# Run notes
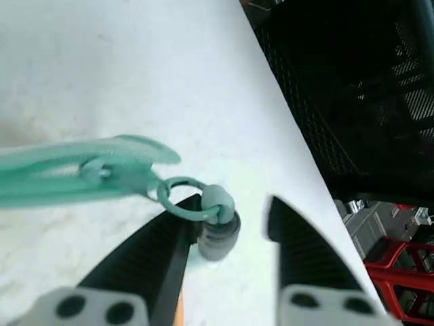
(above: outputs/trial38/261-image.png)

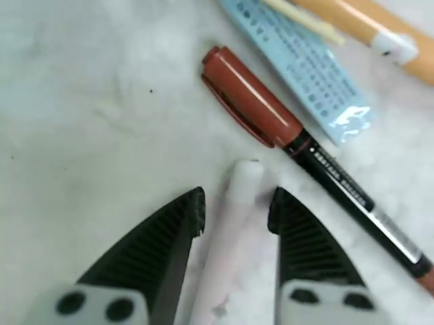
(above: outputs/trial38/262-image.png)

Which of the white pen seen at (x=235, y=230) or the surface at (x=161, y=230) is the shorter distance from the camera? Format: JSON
{"answer": "surface at (x=161, y=230)"}
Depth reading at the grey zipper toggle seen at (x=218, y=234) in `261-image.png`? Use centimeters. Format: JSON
{"answer_cm": 12.9}
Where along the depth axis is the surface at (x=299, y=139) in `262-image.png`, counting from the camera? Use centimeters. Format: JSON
{"answer_cm": 11.8}
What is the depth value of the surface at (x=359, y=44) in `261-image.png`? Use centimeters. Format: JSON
{"answer_cm": 43.4}
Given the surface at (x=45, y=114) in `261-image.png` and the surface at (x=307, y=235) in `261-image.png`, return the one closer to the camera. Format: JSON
{"answer": "surface at (x=307, y=235) in `261-image.png`"}
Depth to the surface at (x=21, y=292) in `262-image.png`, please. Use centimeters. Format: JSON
{"answer_cm": 14.8}
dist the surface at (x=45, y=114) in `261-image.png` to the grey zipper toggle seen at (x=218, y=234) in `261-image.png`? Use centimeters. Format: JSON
{"answer_cm": 24.8}
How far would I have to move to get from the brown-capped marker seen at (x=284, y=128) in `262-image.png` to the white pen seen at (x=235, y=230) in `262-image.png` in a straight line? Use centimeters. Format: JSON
{"answer_cm": 4.9}
